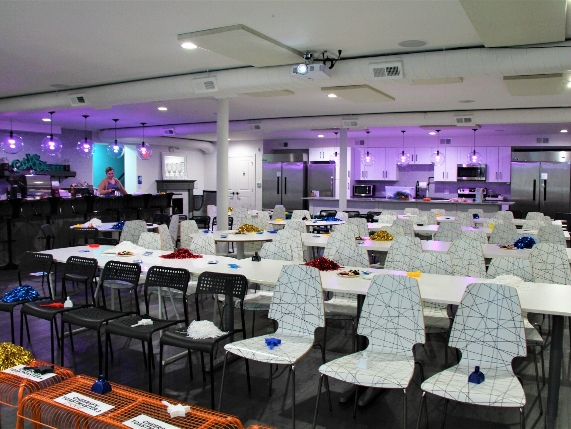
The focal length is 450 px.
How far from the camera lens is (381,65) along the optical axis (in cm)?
544

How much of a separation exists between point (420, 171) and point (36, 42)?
11735 mm

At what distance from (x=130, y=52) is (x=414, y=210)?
6730 millimetres

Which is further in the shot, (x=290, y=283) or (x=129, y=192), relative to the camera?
(x=129, y=192)

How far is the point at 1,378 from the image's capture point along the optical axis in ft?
8.73

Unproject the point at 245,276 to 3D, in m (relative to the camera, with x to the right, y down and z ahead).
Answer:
(-0.32, 0.49, 3.61)

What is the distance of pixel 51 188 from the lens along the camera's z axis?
1229cm

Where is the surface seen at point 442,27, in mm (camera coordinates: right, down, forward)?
(1571, -1868, 4483)

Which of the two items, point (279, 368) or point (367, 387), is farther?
point (279, 368)

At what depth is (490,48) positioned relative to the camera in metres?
4.99

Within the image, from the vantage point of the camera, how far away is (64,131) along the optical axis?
14046 mm

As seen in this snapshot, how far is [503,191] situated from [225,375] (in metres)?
12.2

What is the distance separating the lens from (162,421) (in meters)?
2.13

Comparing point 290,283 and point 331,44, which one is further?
point 331,44

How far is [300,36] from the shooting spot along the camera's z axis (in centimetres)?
489

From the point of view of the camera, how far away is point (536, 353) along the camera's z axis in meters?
4.19

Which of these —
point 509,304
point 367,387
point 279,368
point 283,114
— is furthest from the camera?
point 283,114

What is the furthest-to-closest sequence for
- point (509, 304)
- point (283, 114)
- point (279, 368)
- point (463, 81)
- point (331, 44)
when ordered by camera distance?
point (283, 114) → point (463, 81) → point (331, 44) → point (279, 368) → point (509, 304)

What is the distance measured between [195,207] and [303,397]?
14.3m

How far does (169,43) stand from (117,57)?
1.05 m

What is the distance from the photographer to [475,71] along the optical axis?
5.15 m

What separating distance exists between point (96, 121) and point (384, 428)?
461 inches

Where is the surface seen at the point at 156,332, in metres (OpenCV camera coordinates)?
(-1.40, 1.28, 4.94)
